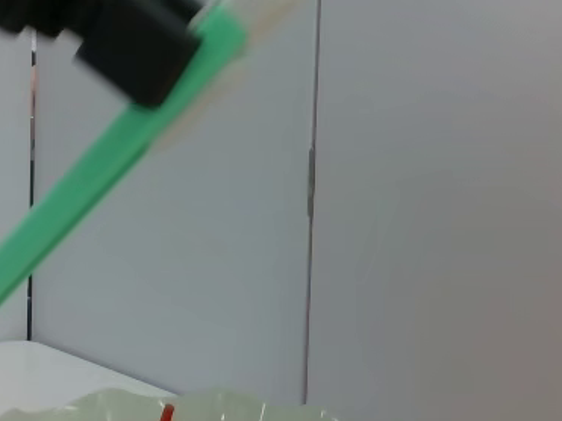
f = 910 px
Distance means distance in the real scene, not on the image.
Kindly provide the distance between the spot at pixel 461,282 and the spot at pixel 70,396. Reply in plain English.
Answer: The Euclidean distance from the spot at pixel 461,282 to the spot at pixel 70,396 measures 361 mm.
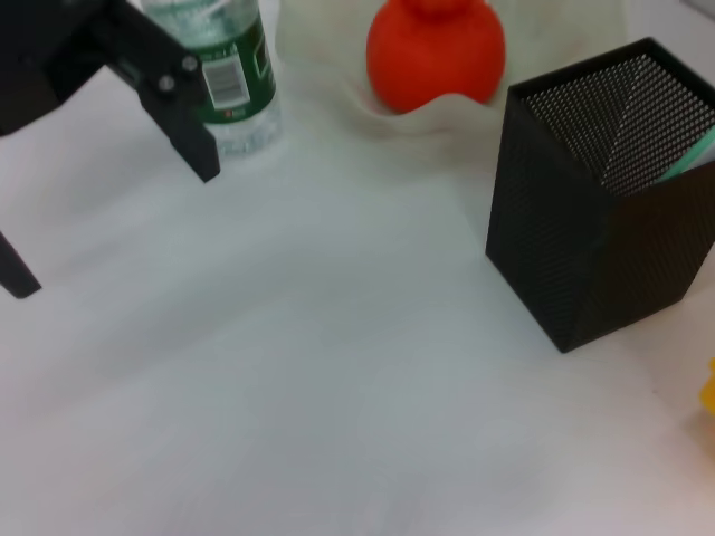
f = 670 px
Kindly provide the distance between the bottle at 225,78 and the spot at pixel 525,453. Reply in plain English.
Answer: The Euclidean distance from the bottle at 225,78 to the spot at pixel 525,453 measures 247 mm.
